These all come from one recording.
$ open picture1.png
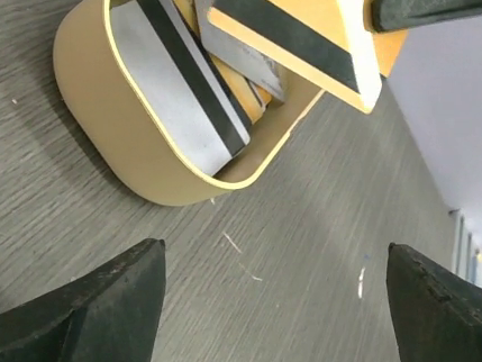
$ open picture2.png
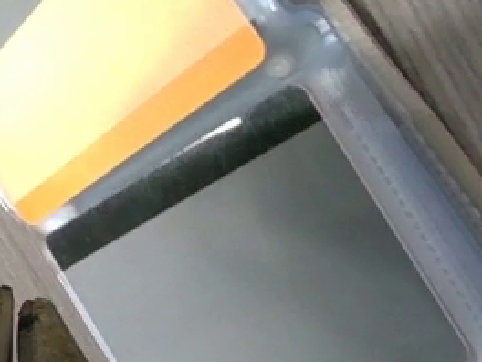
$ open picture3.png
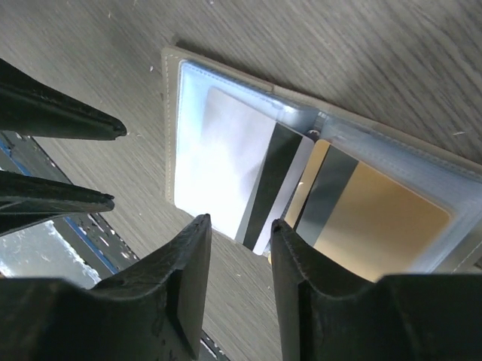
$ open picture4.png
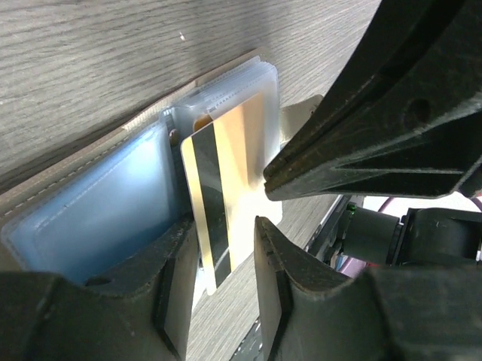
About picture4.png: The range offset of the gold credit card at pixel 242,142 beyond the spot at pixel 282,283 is sixty-seven millimetres.
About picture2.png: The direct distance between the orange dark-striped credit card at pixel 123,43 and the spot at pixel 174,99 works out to fourteen millimetres.
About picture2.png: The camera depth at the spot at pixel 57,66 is one hundred fifty-nine millimetres.
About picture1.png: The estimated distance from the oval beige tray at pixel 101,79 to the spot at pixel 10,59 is thirty-nine millimetres.
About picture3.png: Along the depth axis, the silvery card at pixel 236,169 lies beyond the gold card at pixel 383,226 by thirty-eight millimetres.
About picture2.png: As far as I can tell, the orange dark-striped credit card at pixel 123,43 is one hundred forty-eight millimetres from the camera.
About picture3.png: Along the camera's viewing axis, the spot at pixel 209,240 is one hundred forty-nine millimetres out.
